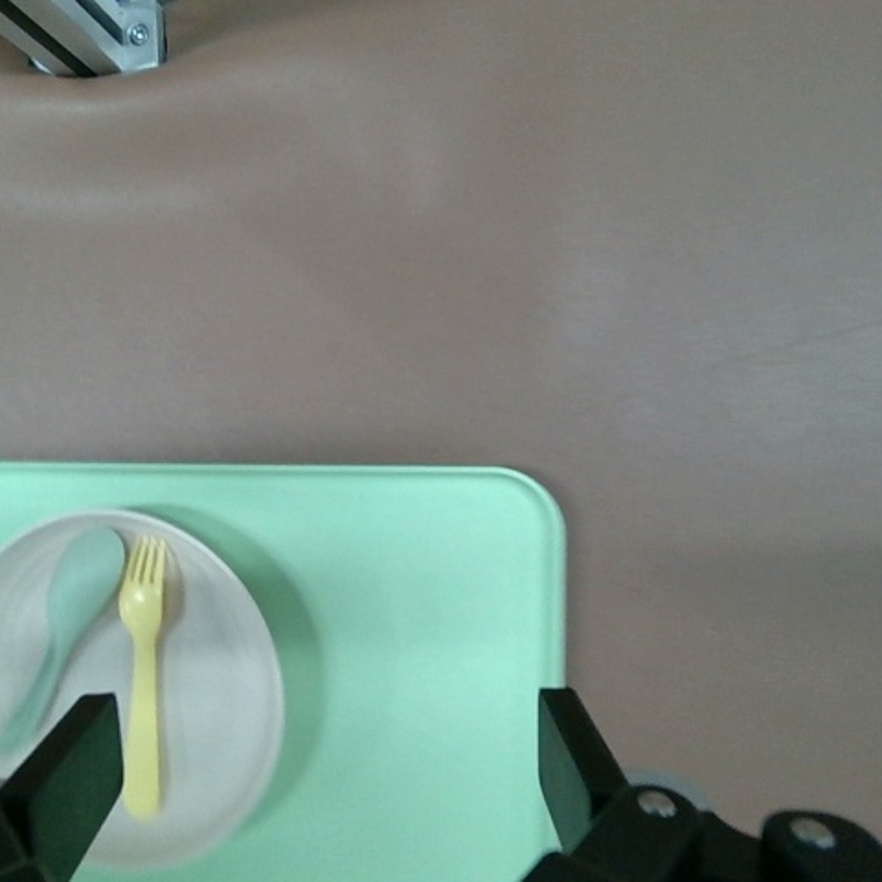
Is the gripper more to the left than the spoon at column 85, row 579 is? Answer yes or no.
no
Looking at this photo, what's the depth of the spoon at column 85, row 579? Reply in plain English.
It's roughly 37.8 centimeters from the lens.
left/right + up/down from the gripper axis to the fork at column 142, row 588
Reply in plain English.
To center the fork at column 142, row 588 on the tool axis, the gripper moves 11.5 centimeters to the left and 4.4 centimeters down.
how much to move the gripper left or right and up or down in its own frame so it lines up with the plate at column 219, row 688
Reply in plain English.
You'd move 7.5 centimeters to the left and 10.3 centimeters down.
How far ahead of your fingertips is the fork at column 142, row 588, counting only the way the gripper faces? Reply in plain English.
Around 21.8 centimeters to go.
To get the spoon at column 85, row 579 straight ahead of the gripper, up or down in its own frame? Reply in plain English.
For pointing at the spoon at column 85, row 579, the required vertical shift in the gripper's own frame is down.
